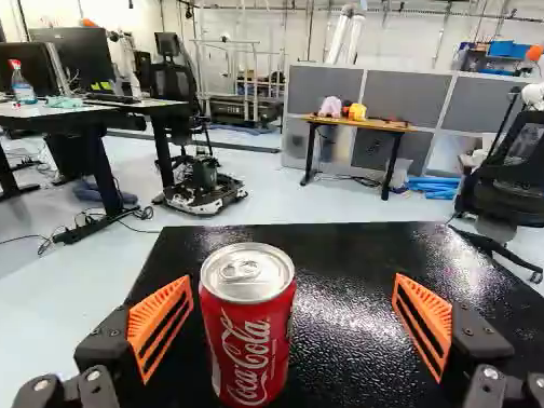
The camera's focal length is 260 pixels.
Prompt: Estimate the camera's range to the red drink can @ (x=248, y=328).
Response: 0.14 meters

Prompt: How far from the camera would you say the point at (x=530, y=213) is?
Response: 1.36 meters

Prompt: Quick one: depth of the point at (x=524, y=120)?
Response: 1.23 meters

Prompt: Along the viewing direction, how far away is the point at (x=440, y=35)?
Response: 6.20 meters

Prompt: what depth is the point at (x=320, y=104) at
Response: 2.98 meters

